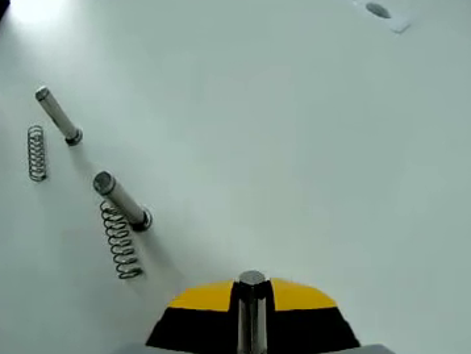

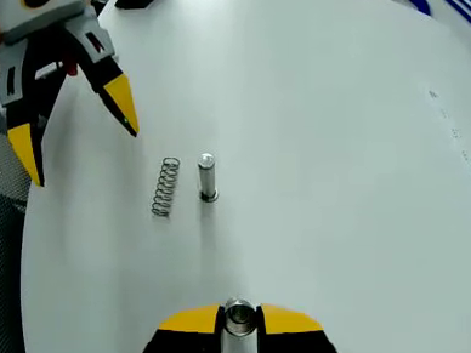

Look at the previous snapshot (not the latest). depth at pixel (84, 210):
17.9 centimeters
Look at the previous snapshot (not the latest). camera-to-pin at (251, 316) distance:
11.6 centimeters
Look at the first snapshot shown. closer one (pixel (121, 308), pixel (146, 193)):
pixel (121, 308)
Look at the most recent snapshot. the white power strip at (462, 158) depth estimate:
27.7 centimeters
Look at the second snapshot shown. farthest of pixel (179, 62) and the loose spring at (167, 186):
pixel (179, 62)
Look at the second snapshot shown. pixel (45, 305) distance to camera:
16.2 centimeters
